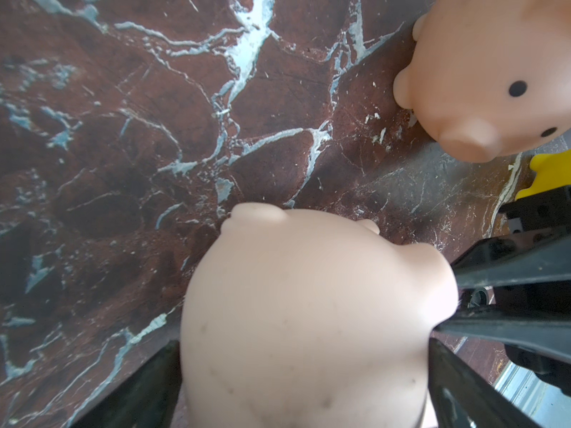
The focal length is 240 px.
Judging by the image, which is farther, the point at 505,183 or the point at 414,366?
the point at 505,183

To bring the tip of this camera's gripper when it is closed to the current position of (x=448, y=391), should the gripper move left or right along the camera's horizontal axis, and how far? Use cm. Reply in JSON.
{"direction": "right", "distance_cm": 4.7}

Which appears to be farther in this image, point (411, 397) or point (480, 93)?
point (480, 93)

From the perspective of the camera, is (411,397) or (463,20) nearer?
(411,397)

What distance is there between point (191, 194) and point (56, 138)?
2.43 inches

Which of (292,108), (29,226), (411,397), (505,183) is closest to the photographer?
(411,397)

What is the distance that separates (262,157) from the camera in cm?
15.3

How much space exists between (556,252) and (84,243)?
218mm

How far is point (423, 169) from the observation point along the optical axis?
0.201 meters

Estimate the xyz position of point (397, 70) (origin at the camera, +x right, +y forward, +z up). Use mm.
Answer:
(89, 183, 106)

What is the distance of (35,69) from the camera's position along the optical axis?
11.6 centimetres

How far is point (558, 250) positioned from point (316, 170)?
127 mm

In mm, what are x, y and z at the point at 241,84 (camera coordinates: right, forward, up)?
(-26, 146, 72)

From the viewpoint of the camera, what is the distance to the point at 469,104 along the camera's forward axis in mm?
127

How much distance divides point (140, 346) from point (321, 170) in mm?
146

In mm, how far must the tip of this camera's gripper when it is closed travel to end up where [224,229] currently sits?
54

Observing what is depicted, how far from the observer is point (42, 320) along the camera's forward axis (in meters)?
0.124

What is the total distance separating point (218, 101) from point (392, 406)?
154 millimetres

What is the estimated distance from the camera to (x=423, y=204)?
20.4 cm

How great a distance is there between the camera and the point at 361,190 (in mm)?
181

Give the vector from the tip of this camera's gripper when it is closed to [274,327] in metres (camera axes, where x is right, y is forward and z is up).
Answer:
(-0.010, -0.022, 0.018)

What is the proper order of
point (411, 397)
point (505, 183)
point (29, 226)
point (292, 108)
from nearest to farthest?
point (411, 397), point (29, 226), point (292, 108), point (505, 183)

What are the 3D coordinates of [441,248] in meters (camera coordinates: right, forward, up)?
(0.149, 0.217, -0.031)

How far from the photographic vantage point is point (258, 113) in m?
0.150

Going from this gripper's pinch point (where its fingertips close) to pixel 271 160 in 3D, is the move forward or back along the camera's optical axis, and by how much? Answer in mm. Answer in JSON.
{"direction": "forward", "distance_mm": 60}

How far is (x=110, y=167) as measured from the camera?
128 mm

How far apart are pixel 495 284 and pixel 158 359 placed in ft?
0.450
